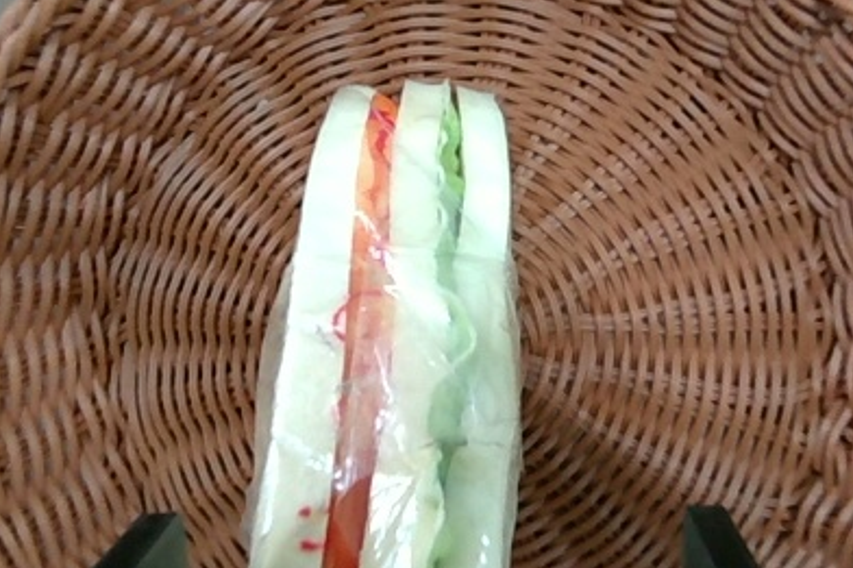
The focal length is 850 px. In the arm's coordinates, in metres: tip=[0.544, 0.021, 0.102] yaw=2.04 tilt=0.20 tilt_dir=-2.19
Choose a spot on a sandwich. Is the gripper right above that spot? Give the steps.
Sandwich: at (386, 397)
Where the gripper would land: (428, 482)
Offset right in the picture ≈ -0.008 m
Offset up in the picture ≈ 0.016 m
Picture right, in the arm's axes = (cos(yaw), sin(yaw)) = (cos(2.04), sin(2.04)) = (-0.452, 0.892)
Picture up, in the arm's axes = (-sin(yaw), cos(yaw)) = (-0.892, -0.452)
Move = offset right × picture right + offset up × picture up = -0.008 × (-0.452, 0.892) + 0.016 × (-0.892, -0.452) = (-0.011, -0.014) m
Target = tip + move = (0.544, 0.021) + (-0.011, -0.014) = (0.533, 0.007) m
Distance to move = √((-0.011)² + (-0.014)²) = 0.018 m
Lined up (within 0.02 m)? 0.018 < 0.02, so yes
